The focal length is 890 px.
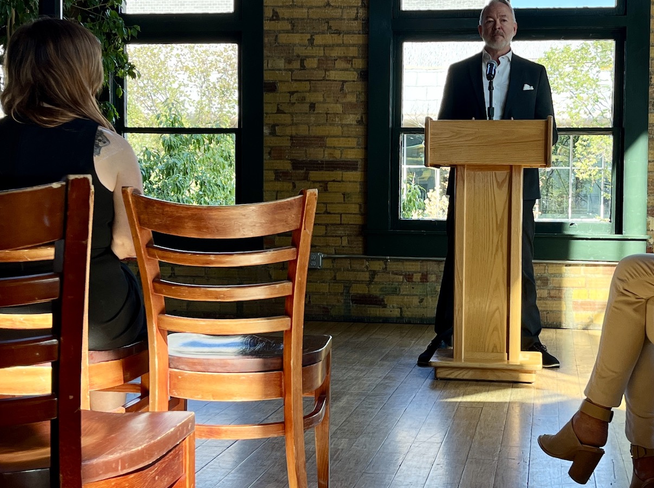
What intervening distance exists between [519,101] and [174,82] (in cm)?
284

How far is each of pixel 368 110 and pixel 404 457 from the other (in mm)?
3561

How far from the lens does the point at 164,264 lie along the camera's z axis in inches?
278

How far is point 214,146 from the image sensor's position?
6.72 metres

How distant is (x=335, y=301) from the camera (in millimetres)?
6515

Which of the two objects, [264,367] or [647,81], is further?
[647,81]

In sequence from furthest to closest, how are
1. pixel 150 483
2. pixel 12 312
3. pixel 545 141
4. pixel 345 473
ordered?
pixel 545 141
pixel 345 473
pixel 12 312
pixel 150 483

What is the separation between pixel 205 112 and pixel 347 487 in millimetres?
4287

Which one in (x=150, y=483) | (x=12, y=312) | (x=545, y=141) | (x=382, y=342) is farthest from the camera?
(x=382, y=342)

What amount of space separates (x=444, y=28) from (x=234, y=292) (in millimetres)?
4371

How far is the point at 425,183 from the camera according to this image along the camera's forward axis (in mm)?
6414

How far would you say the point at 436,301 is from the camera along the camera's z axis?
6423 millimetres

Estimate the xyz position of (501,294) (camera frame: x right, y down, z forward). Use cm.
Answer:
(86, 25, 435)

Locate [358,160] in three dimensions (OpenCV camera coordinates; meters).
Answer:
(0.24, -0.60, 6.42)

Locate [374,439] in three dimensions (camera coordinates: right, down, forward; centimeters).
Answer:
(19, 77, 350)

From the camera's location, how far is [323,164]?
648 cm

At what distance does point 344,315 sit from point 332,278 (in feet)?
0.94

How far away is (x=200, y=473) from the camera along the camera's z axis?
3.14 m

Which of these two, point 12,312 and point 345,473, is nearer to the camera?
point 12,312

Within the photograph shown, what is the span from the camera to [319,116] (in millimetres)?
6472

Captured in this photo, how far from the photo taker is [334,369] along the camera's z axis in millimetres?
4857

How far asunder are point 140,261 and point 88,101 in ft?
1.65

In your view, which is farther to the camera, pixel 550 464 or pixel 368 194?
pixel 368 194
